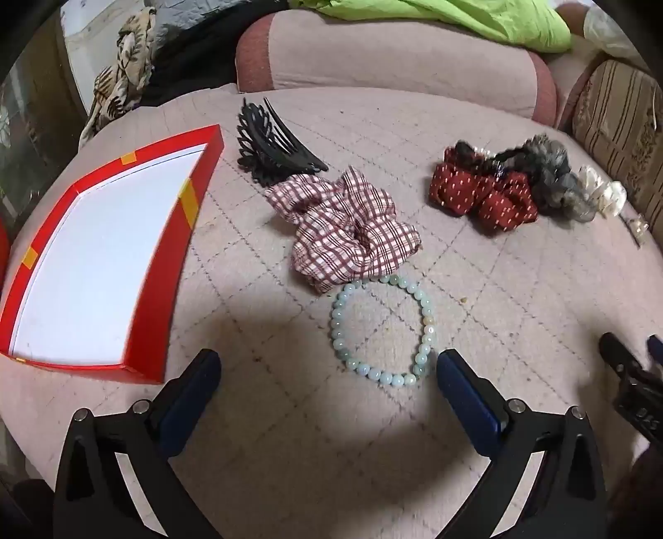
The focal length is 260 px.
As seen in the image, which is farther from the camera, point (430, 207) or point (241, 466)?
point (430, 207)

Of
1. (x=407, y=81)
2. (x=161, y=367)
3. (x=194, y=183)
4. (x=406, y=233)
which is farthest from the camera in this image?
(x=407, y=81)

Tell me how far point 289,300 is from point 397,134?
243mm

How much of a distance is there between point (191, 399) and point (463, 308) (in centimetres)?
13.4

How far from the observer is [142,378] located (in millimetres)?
86

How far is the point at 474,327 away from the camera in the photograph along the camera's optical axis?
0.381 ft

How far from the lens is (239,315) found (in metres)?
0.120

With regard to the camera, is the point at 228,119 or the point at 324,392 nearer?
the point at 324,392

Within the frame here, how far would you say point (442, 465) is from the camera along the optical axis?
0.248ft

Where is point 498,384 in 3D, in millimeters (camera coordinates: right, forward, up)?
(82, 96, -52)

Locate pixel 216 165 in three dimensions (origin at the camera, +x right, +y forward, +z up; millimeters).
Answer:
(-111, 215, 109)

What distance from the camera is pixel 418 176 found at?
0.203 metres

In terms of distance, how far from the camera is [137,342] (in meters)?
0.085

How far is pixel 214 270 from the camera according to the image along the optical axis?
0.451 feet

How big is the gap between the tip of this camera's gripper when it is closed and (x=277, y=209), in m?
0.078

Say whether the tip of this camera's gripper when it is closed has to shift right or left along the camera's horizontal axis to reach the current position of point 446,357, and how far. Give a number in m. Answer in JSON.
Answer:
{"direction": "right", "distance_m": 0.048}

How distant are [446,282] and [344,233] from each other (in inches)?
2.57

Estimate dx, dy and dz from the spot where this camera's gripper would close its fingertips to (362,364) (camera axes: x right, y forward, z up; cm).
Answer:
(1.4, -2.6, -0.3)

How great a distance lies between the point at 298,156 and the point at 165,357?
0.530 ft

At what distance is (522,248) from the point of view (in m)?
0.153

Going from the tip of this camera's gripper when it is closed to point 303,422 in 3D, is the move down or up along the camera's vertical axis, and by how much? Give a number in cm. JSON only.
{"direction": "down", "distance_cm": 2.3}

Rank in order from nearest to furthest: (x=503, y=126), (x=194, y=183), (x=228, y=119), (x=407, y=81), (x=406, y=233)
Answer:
1. (x=406, y=233)
2. (x=194, y=183)
3. (x=228, y=119)
4. (x=503, y=126)
5. (x=407, y=81)

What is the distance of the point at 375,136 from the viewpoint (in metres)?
0.249

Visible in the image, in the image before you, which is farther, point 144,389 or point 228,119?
point 228,119

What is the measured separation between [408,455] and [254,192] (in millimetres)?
194

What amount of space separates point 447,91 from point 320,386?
0.594m

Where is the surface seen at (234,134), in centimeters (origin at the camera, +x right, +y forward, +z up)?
(-11.8, 26.4, 17.7)
